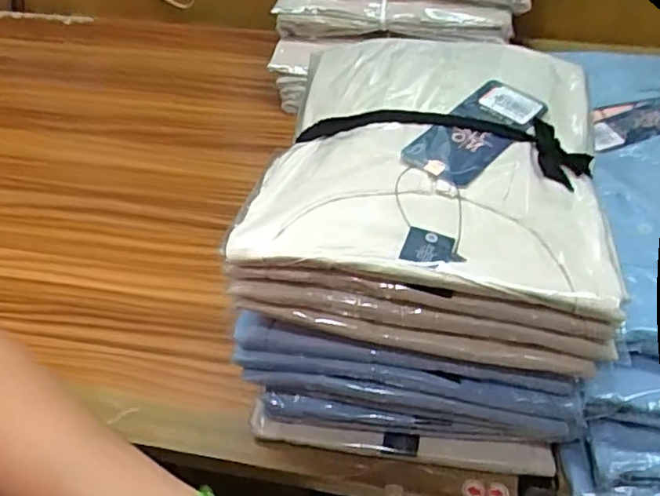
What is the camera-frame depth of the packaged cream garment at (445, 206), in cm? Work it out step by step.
Edge pixels: (228, 234), (624, 294)
Real size across the line of sight ≈ 25.7 cm
Size in the image = √((624 − 228)² + (294 − 234)²) = 401 px
Focal length ≈ 630 px
Depth = focal length × real size ÷ size in the image = 630 × 25.7 ÷ 401 = 40.4 cm
